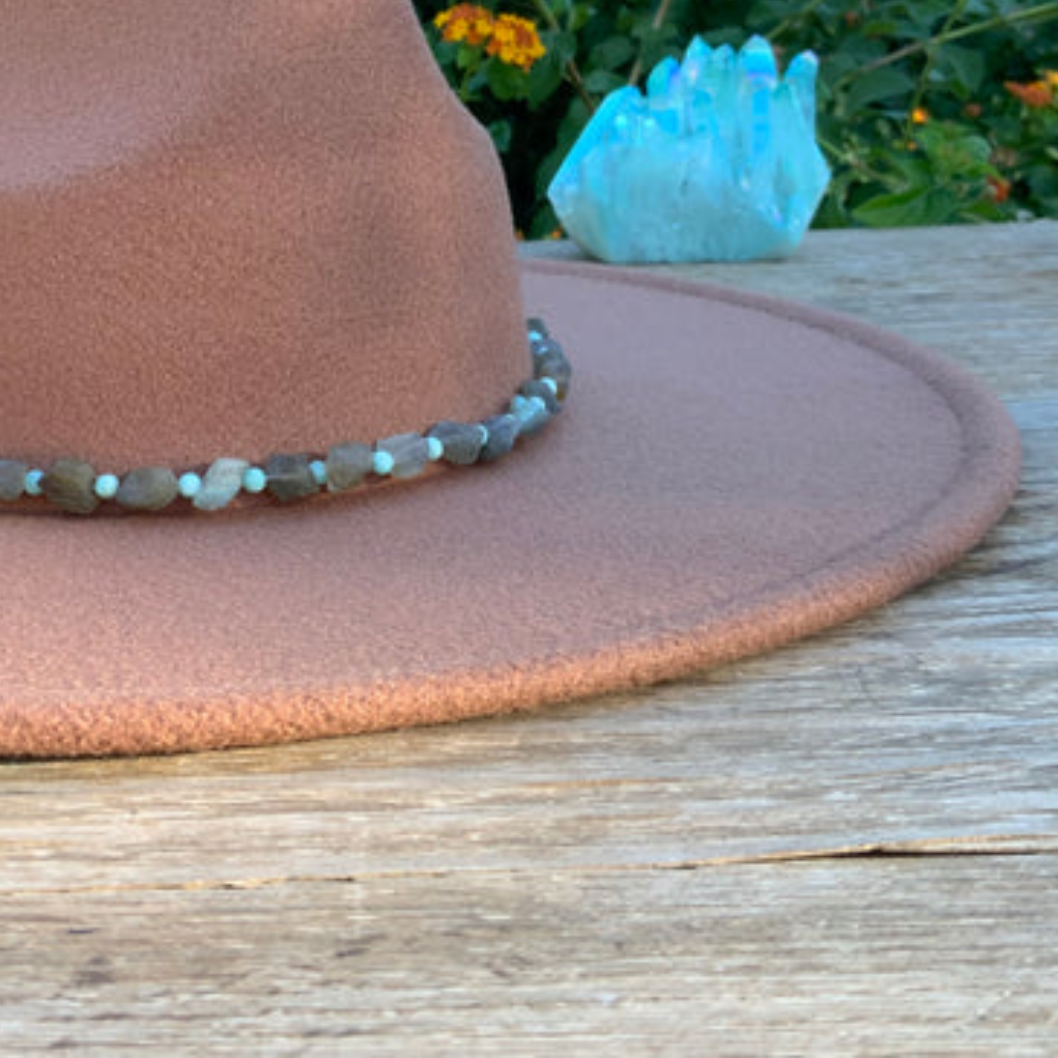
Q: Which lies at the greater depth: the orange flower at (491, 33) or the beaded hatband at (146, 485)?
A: the orange flower
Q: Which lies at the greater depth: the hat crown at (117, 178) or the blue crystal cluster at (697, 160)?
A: the blue crystal cluster
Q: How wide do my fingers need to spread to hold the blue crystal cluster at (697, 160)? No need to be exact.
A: ~9 cm
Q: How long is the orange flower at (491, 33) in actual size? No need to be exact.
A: ~4 cm
